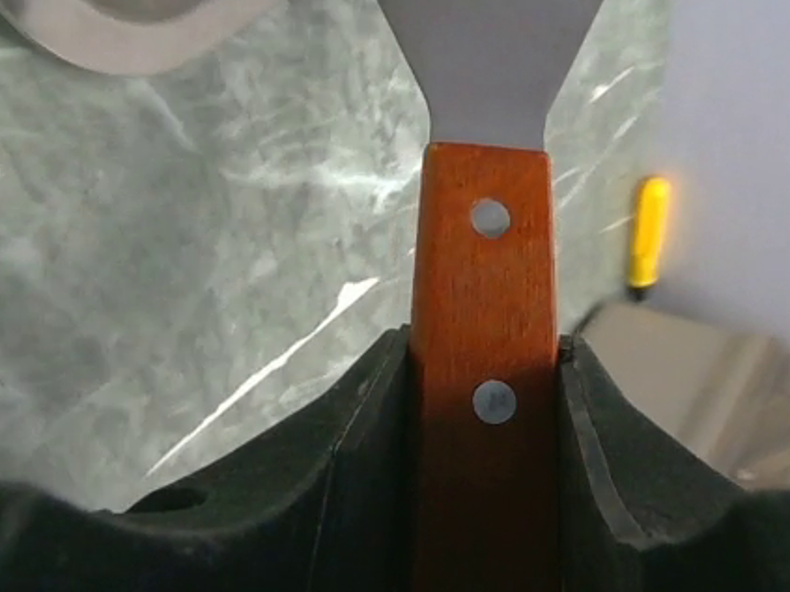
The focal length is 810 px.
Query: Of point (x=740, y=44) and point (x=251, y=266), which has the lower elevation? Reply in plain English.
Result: Point (x=251, y=266) is lower.
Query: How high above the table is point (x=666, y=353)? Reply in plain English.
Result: It's 6.3 cm up.
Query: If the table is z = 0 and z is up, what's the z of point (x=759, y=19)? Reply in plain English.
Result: It's 5.2 cm up.
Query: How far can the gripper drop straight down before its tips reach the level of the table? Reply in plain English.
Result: I'd estimate 9.6 cm.
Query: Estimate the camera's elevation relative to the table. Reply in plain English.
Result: It's 15.2 cm up.
